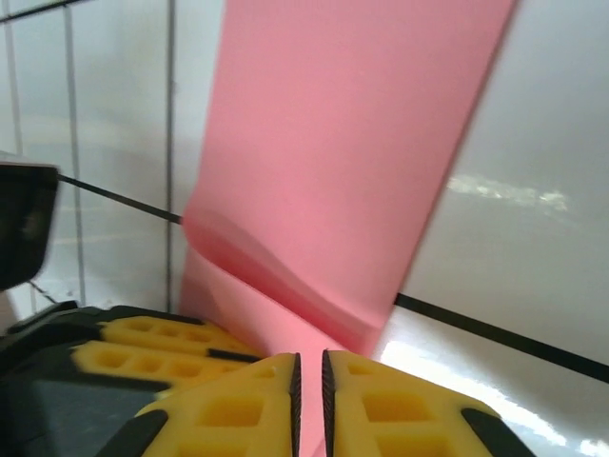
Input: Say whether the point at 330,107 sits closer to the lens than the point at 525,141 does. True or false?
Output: false
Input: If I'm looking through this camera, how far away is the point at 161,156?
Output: 17.0 centimeters
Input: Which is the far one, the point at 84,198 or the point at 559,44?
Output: the point at 84,198
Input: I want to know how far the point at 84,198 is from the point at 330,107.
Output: 18.3 centimeters
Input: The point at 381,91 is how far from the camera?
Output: 10.2 centimeters
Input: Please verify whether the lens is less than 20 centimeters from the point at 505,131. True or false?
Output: true
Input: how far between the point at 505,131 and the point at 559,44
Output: 1.9 centimeters
